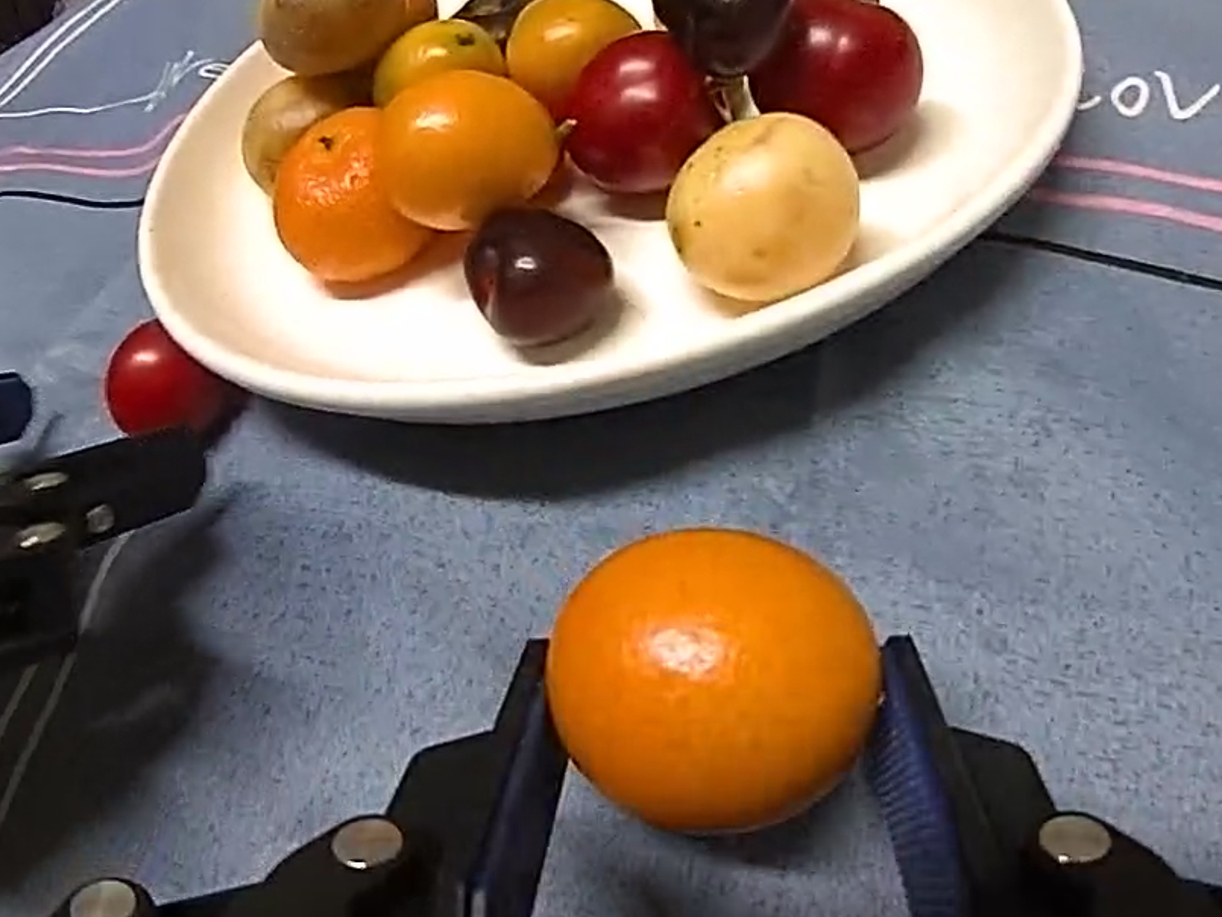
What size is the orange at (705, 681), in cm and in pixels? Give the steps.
Real size ≈ 3.7 cm
Endpoints: (547, 681), (879, 681)
Size in the image = 879 - 547 = 332 px
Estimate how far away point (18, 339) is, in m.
0.24
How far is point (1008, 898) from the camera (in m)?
0.07
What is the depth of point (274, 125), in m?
0.23
